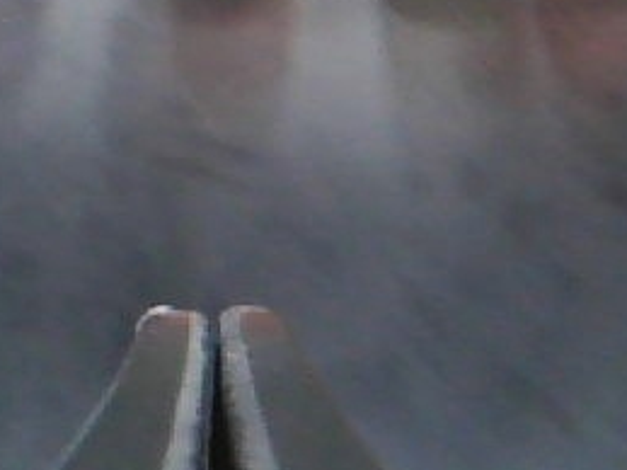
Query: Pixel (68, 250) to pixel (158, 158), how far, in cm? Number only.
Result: 6.6
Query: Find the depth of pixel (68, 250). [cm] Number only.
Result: 52.9
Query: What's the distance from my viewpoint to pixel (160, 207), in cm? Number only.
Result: 54.8
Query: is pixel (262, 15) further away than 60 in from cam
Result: No.
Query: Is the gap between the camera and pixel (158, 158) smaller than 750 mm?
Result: Yes.
